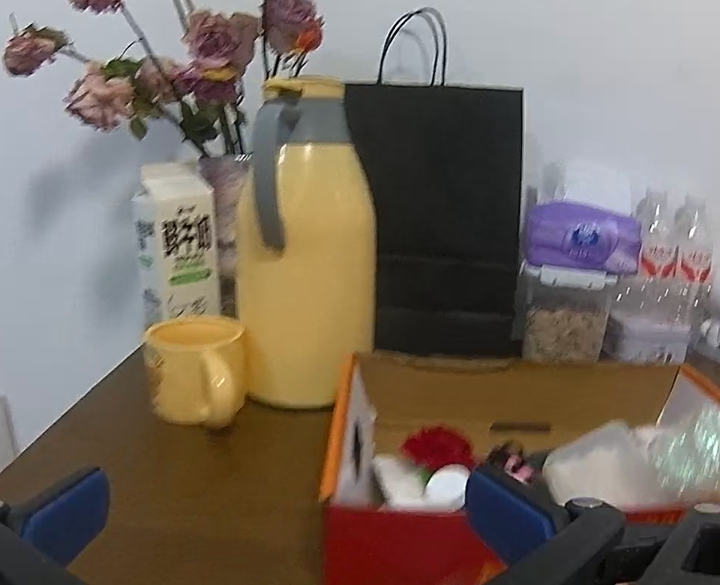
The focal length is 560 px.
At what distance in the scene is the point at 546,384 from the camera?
19.27 inches

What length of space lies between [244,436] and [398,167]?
1.134 feet

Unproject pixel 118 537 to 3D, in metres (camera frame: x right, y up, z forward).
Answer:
(-0.160, -0.165, 0.327)

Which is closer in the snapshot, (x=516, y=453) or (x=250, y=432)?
(x=516, y=453)

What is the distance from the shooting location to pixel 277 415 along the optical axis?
519 mm

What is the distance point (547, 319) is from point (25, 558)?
0.63 metres

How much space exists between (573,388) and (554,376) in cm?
2.4

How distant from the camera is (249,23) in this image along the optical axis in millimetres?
520

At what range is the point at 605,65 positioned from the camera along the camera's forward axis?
0.68 metres

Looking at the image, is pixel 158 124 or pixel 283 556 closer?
pixel 283 556

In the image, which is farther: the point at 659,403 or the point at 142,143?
the point at 142,143

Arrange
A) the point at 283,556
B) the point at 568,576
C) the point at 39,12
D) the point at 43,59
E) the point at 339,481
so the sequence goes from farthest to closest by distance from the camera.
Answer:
the point at 39,12 → the point at 43,59 → the point at 283,556 → the point at 339,481 → the point at 568,576

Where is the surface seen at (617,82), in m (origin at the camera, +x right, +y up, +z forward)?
(0.365, 0.293, 0.686)

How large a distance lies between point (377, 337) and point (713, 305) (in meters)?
0.51

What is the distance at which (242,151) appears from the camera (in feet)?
2.08

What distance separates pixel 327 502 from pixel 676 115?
73.1 centimetres

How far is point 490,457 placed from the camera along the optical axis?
418 mm

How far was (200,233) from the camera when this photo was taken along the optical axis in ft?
1.98

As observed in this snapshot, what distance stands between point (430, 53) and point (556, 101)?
179mm

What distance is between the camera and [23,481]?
372 mm

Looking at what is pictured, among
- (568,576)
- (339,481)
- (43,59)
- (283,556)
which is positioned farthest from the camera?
(43,59)

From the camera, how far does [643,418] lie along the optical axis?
495 mm

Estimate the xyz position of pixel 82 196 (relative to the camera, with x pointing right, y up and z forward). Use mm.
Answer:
(-413, 152, 762)
